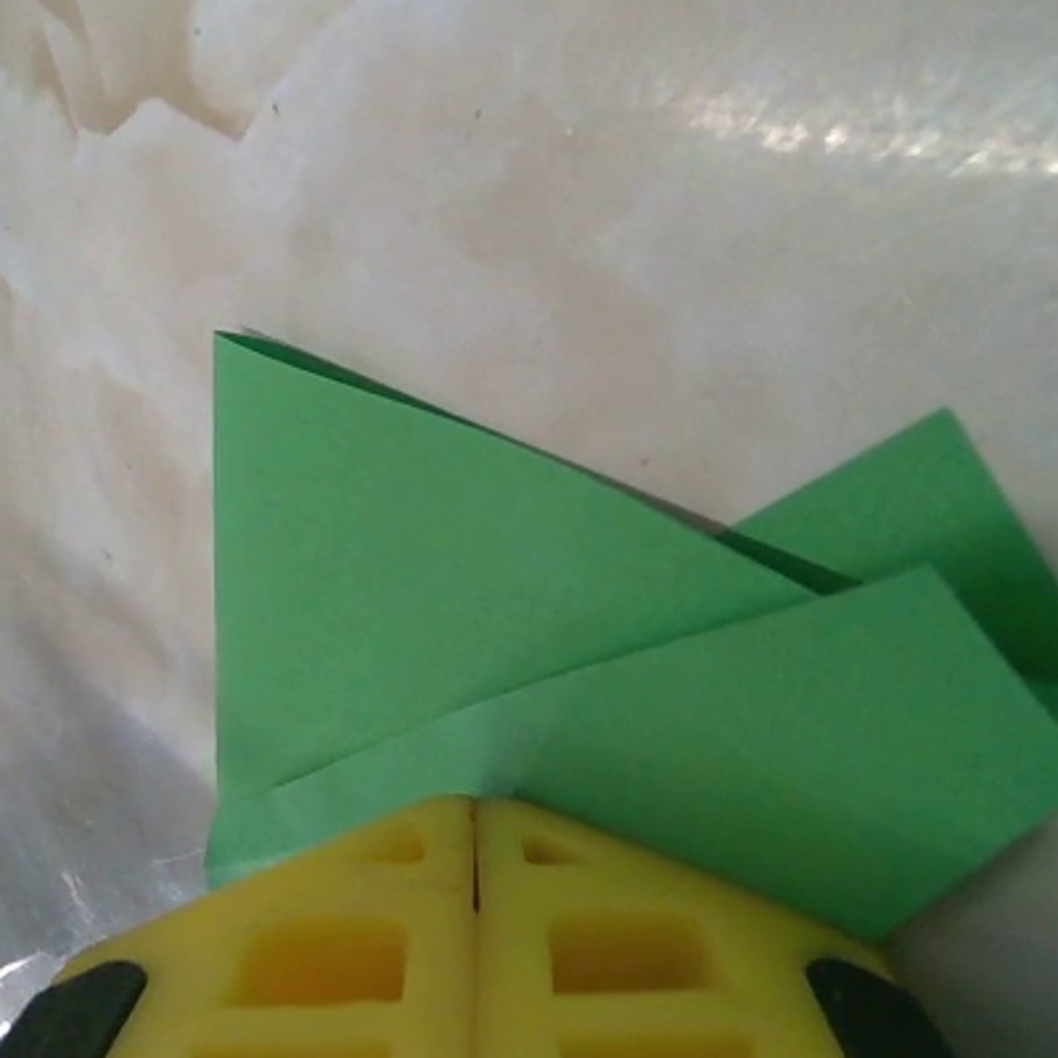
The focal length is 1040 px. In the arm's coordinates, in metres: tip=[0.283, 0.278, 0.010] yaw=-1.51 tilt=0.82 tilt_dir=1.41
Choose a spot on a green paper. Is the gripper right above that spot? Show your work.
Green paper: at (839, 752)
Where the gripper would land: (490, 840)
Offset right in the image ≈ 0.032 m
Offset up in the image ≈ 0.024 m
Image right, in the arm's axes = (cos(yaw), sin(yaw)) = (cos(-1.51), sin(-1.51)) = (0.061, -0.998)
Image up, in the arm's axes = (-sin(yaw), cos(yaw)) = (0.998, 0.061)
Move = offset right × image right + offset up × image up = 0.032 × (0.061, -0.998) + 0.024 × (0.998, 0.061) = (0.026, -0.030) m
Target = tip + move = (0.283, 0.278) + (0.026, -0.030) = (0.309, 0.248) m
Length of the move = √(0.026² + (-0.030)²) = 0.040 m
Lined up (within 0.02 m)? 0.040 ≥ 0.02, so no
